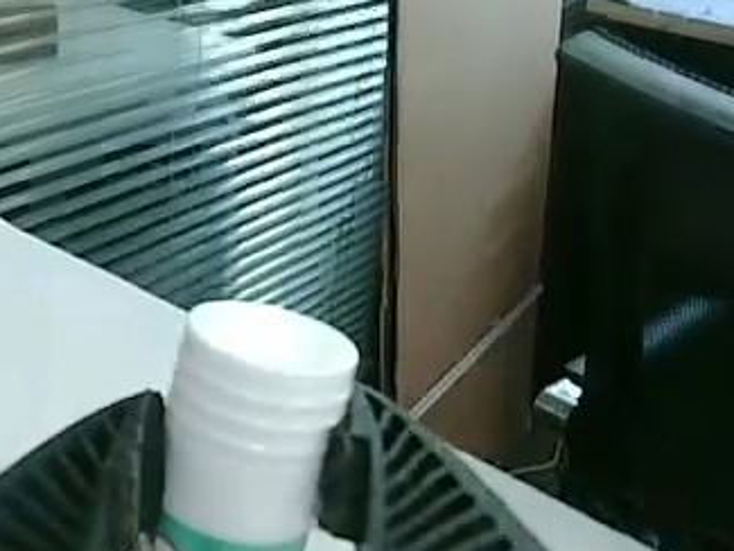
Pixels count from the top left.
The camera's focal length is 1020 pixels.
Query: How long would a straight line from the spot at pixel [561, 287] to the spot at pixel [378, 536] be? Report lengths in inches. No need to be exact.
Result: 55in
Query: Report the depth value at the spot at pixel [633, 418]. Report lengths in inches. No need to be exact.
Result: 25in
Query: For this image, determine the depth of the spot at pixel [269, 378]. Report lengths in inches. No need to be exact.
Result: 5in
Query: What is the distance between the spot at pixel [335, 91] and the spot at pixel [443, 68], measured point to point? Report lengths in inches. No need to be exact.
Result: 5in
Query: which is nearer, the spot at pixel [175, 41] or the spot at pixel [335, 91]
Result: The spot at pixel [175, 41]
